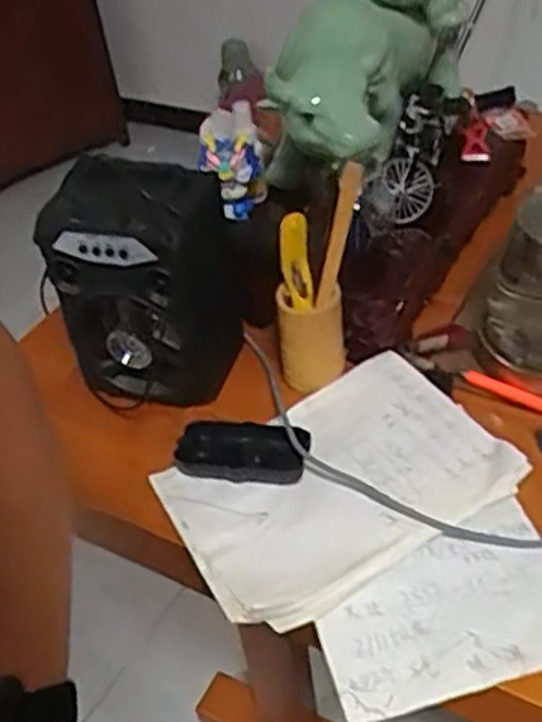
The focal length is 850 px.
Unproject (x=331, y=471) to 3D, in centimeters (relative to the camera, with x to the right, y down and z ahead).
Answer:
(4.9, 9.0, 67.8)

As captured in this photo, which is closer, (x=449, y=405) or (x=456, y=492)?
(x=456, y=492)

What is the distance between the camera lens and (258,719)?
1258mm

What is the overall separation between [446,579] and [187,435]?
0.25 meters

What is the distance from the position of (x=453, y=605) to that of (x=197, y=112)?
1.79 meters

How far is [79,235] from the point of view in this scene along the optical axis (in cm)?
68.2

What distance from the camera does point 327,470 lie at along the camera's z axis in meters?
0.68

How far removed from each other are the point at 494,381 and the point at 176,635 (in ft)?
2.63

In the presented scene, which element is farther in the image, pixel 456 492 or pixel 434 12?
pixel 434 12

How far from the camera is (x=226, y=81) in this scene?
2080 millimetres

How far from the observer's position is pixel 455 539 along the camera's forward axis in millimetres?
649

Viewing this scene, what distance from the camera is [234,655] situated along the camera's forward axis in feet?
4.31

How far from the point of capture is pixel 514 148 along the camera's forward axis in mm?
912

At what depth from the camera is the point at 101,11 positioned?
2246 millimetres

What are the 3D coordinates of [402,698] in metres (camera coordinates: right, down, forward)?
(0.089, 0.228, 0.560)

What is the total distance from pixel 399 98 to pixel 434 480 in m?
0.36

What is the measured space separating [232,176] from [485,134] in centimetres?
27.8

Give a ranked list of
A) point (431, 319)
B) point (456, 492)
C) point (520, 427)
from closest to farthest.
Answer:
point (456, 492) → point (520, 427) → point (431, 319)

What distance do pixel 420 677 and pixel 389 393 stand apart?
0.26 meters

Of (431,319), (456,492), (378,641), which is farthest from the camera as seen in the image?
(431,319)

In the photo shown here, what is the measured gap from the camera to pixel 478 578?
63.3 cm

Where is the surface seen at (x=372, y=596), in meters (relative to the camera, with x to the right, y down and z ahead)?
(0.076, 0.176, 0.624)

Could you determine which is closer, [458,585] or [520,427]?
[458,585]
